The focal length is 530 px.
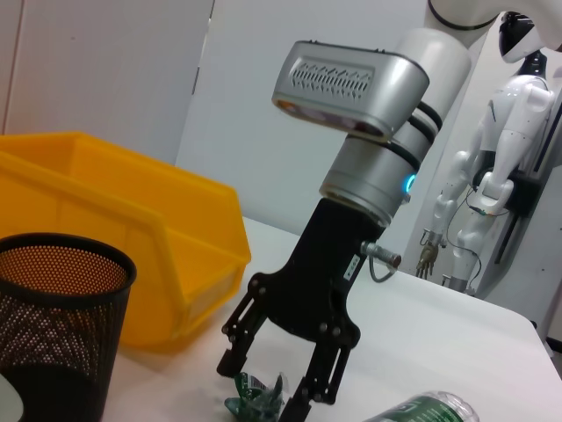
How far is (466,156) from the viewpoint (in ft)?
7.087

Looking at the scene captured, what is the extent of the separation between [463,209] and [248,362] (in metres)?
1.977

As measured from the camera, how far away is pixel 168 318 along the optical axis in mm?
403

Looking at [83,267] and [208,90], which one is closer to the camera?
[83,267]

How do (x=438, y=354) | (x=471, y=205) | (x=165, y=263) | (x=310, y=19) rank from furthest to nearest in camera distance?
(x=471, y=205)
(x=310, y=19)
(x=438, y=354)
(x=165, y=263)

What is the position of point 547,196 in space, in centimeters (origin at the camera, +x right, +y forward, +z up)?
(96.6, 191.7, 5.9)

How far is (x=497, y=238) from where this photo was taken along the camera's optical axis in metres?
1.973

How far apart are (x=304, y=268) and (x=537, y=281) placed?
6.148 ft

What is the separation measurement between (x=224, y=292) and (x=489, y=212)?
4.776 ft

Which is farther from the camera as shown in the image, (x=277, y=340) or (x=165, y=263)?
(x=277, y=340)

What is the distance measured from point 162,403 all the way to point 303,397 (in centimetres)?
10.3

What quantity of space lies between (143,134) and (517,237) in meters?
1.623

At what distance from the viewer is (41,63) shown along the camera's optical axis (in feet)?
1.675

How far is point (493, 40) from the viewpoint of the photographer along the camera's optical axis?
2245 mm

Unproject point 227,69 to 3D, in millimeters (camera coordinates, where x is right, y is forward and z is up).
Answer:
(-73, 834, 224)

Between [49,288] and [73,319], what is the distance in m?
0.072

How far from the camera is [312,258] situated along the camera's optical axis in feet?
1.204

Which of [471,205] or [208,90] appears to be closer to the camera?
[208,90]

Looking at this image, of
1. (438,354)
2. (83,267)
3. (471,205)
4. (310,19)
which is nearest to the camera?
(83,267)

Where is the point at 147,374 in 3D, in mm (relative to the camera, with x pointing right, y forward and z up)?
(-96, 405, -122)

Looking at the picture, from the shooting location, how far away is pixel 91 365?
30.9 centimetres

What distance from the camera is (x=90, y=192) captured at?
0.398 metres

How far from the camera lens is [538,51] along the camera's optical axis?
1.907 m
